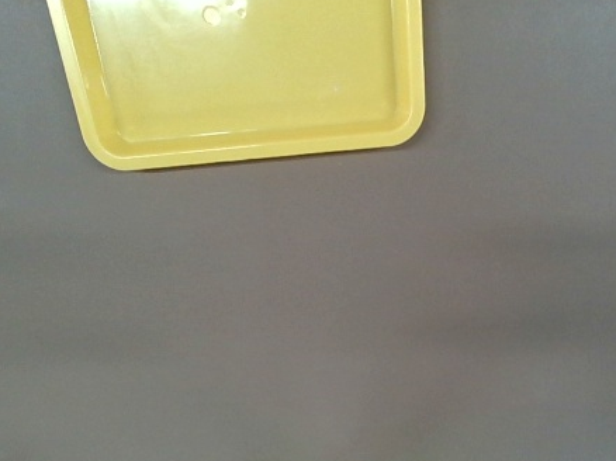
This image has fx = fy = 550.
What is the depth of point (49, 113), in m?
0.542
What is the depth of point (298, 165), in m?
0.566
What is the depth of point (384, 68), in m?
0.536
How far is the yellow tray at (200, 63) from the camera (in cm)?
51.6
